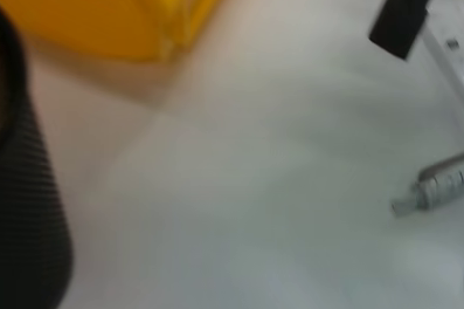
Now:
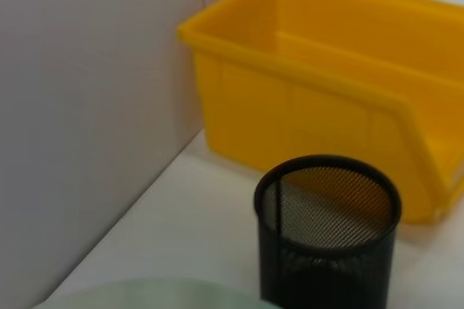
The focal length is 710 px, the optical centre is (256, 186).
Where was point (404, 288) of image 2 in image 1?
[118, 185]
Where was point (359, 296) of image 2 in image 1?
out of view
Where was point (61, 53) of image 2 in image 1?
out of view
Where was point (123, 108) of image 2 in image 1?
out of view
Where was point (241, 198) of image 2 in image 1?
out of view
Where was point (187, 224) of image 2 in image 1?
out of view
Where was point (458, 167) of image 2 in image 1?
out of view
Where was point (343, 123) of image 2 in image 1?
out of view
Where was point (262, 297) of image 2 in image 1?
out of view
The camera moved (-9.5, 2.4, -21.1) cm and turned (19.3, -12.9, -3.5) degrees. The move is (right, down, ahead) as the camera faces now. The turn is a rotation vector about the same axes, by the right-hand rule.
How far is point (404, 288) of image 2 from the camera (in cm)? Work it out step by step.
In image 1: (118, 185)
Lens distortion: small
With the camera's turn undone = (118, 185) rotated by (-19.3, 12.9, 3.5) degrees = (271, 428)
Parallax in y = 428 - 288 = 140 px
Pixels from centre = 428 - 186 = 242 px
Depth = (focal length * move down - pixels from centre * move ahead) / parallax = (710 * 2.4 - 242 * (-21.1)) / 140 = (1704 - (-5106.2)) / 140 = 6810.2 / 140 = 48.6 cm
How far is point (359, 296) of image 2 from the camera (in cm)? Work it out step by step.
In image 1: out of view, so can't triangulate
Depth by eye ~ 40.0 cm
